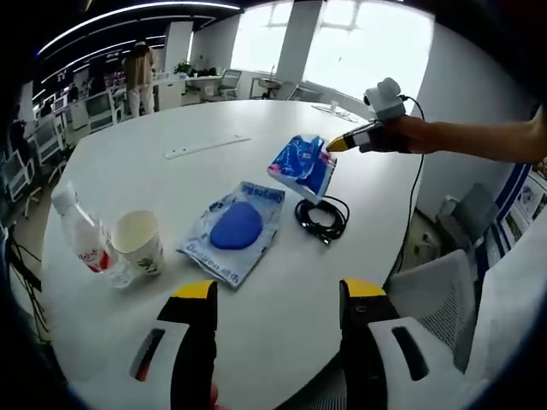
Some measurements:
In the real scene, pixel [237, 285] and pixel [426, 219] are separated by 2.60 meters, point to point.
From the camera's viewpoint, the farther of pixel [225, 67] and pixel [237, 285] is pixel [225, 67].
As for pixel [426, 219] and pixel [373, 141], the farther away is pixel [426, 219].
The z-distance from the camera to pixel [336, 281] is 0.27 meters.
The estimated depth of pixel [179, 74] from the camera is 2.32 meters.
